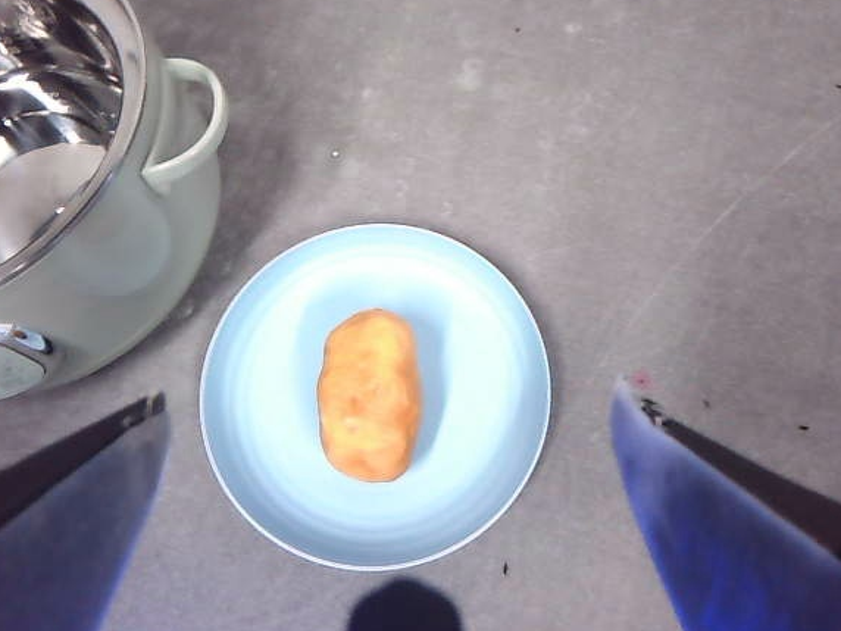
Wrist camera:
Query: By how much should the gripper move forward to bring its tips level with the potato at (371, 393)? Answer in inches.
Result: That'd be 7.2 in.
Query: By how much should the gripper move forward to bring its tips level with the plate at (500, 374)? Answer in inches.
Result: That'd be 9.2 in.
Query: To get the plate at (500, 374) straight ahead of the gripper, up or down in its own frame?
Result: For pointing at the plate at (500, 374), the required vertical shift in gripper coordinates is down.
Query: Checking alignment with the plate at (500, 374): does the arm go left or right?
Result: Right.
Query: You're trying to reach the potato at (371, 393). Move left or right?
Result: The potato at (371, 393)? left.
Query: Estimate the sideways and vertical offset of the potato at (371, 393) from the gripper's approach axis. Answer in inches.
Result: The gripper should go 0.4 in to the left and 4.2 in down.
